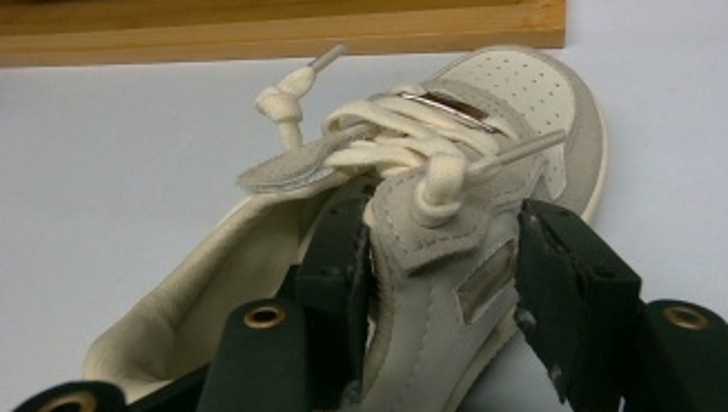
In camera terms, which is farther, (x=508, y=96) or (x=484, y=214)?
(x=508, y=96)

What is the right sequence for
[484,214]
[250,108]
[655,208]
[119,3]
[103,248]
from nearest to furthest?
1. [484,214]
2. [655,208]
3. [103,248]
4. [250,108]
5. [119,3]

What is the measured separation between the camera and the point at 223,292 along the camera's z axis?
108mm

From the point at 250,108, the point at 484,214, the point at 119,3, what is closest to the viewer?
the point at 484,214

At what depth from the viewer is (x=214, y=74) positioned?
0.258 m

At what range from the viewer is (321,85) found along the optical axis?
0.752 ft

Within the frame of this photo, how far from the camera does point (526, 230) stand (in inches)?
3.42

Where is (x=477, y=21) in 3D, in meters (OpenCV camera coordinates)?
(0.051, -0.083, 0.213)

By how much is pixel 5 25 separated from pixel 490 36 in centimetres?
33.6

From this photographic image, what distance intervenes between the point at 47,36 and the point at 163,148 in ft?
0.504

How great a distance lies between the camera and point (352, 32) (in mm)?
234

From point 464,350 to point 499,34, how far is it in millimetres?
160

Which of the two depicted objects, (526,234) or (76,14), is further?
(76,14)

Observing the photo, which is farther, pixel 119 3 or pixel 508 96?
pixel 119 3

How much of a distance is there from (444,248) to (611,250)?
28 millimetres

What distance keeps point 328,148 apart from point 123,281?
12.0 centimetres

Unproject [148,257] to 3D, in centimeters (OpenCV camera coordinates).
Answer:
(-8.2, 2.0, 19.2)

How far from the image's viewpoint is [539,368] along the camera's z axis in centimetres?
12.8

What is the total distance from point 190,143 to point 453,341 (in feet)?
0.581

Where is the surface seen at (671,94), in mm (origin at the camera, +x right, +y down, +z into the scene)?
(115, -42, 172)

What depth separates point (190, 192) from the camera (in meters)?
0.208

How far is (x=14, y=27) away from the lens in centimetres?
34.5

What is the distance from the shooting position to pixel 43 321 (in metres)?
0.186
